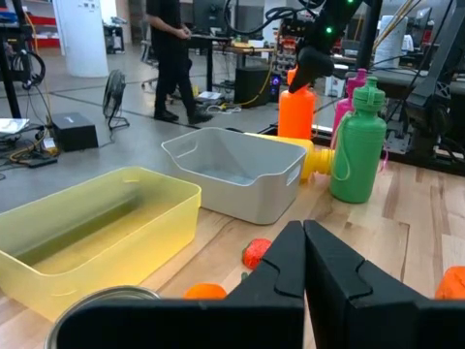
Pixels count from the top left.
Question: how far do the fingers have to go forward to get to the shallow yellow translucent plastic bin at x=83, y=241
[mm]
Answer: 217 mm

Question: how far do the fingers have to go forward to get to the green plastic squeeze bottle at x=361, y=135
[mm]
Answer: 365 mm

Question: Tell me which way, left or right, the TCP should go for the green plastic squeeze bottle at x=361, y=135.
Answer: right

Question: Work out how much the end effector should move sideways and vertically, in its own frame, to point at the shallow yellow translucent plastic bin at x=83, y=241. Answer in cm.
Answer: 23.3 cm to the left; 13.8 cm down

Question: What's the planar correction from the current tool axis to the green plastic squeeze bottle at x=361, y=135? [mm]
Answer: 118 mm to the right; 45 mm down

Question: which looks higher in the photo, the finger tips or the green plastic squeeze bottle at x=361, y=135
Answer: the green plastic squeeze bottle at x=361, y=135

